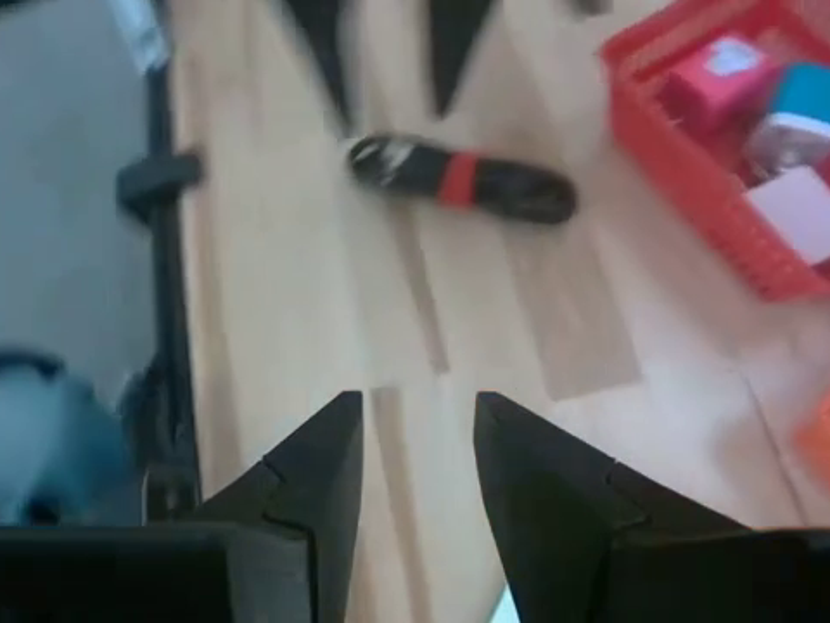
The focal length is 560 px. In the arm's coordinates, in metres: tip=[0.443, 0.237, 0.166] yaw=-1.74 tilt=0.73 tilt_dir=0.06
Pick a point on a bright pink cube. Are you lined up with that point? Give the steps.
Bright pink cube: pixel (720, 80)
Where the gripper would land if lowered straight down: (460, 472)
Offset right in the image ≈ 0.138 m
Offset up in the image ≈ 0.182 m
Image right, in the arm's axes = (cos(yaw), sin(yaw)) = (cos(-1.74), sin(-1.74)) = (-0.168, -0.986)
Image up, in the arm's axes = (-sin(yaw), cos(yaw)) = (0.986, -0.168)
Move = offset right · image right + offset up · image up = 0.138 · (-0.168, -0.986) + 0.182 · (0.986, -0.168) = (0.156, -0.167) m
New position = tip + move = (0.443, 0.237) + (0.156, -0.167) = (0.599, 0.070) m
Length of the move = √(0.156² + (-0.167)²) = 0.229 m
Lined up (within 0.02 m)? 0.229 ≥ 0.02, so no
